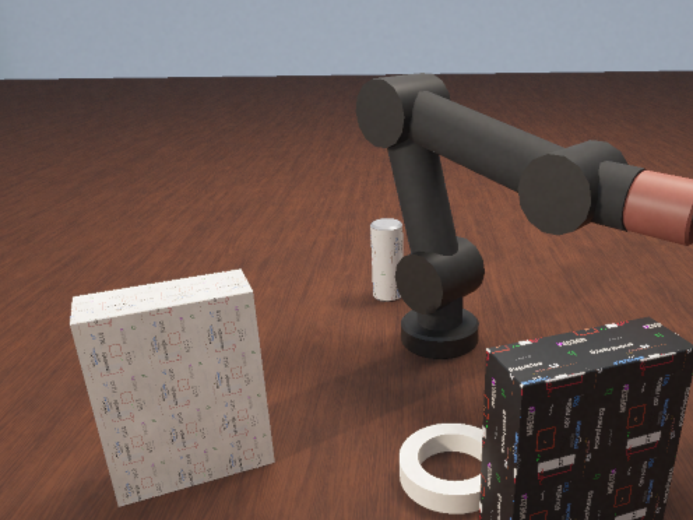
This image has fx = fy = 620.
<question>What depth would a depth sensor at the camera report for the spot at (214, 358)? Use cm.</question>
<answer>62.0</answer>
<question>Find the depth of the box at pixel (175, 382). Use cm.</question>
<answer>61.5</answer>
<question>How far is the spot at (541, 450) to the box at pixel (175, 382)? Use cm.</question>
<answer>35.2</answer>
<question>How much distance separates the camera from the spot at (273, 379)? Use cm.</question>
<answer>84.7</answer>
<question>whats closer to the camera the spot at (435, 432) or the spot at (450, 352)</question>
<answer>spot at (435, 432)</answer>
<question>quick q: the spot at (574, 516) farther from cam than the spot at (98, 410)?</question>
<answer>Nope</answer>
<question>What distance is the spot at (541, 450) from the camera at? Use cm.</question>
<answer>45.6</answer>
